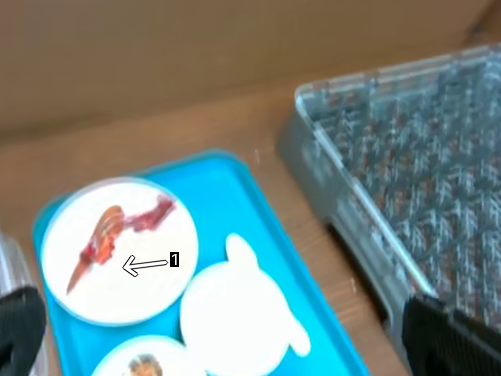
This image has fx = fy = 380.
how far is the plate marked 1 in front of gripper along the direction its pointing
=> 286 millimetres
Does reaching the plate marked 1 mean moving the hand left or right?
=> left
